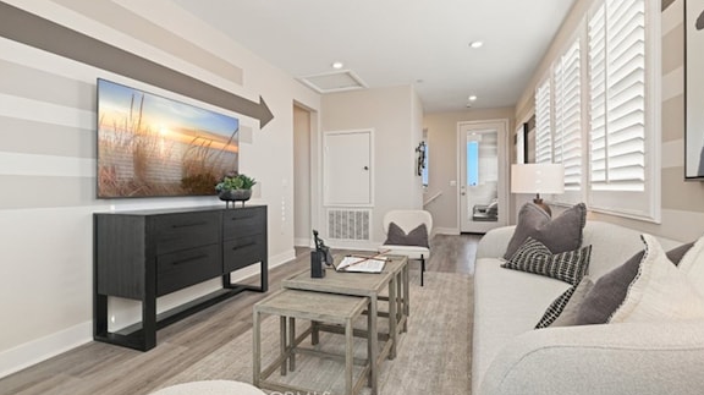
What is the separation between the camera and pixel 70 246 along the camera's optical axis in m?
2.14

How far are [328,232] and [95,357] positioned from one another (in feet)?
12.6

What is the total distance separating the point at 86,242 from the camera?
87.6 inches

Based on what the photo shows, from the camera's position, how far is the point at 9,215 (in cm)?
186

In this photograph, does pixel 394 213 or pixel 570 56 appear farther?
pixel 394 213

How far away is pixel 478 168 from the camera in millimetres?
7077

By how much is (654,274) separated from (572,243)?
1451mm

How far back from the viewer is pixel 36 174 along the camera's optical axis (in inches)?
77.0

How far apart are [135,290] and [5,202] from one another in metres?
0.83

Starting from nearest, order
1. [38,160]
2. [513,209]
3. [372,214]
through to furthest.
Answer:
[38,160]
[372,214]
[513,209]

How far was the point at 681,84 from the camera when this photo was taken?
56.0 inches

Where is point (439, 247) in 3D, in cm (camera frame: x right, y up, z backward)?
(147, -84, -571)

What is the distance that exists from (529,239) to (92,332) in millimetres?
3103

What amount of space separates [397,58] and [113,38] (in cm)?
294

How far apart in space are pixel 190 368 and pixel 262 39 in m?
3.13

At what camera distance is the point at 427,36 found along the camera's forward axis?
3534 millimetres

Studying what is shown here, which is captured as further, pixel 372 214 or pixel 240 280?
pixel 372 214

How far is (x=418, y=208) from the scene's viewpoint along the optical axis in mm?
5744

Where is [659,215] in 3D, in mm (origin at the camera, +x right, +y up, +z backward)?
(1454, -85, -1606)

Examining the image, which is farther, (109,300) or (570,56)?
(570,56)

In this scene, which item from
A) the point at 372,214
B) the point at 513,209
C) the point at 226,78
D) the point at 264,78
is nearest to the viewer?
the point at 226,78

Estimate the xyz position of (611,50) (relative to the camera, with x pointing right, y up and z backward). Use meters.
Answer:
(1.59, 0.90, -2.05)

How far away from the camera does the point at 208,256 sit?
8.78ft
